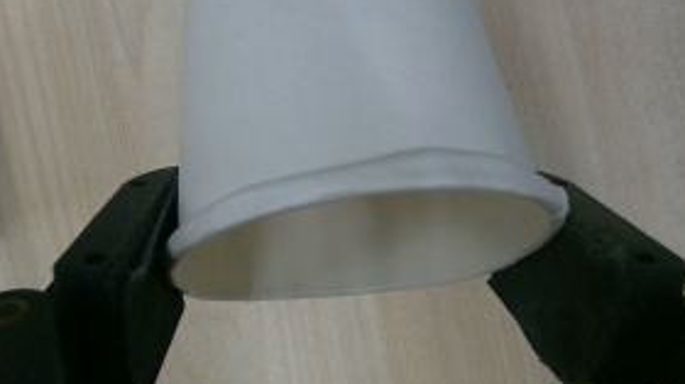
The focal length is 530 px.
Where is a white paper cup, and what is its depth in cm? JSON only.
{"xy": [360, 184], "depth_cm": 5.5}
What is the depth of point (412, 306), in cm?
18.1
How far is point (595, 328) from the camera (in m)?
0.069
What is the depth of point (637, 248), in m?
0.066
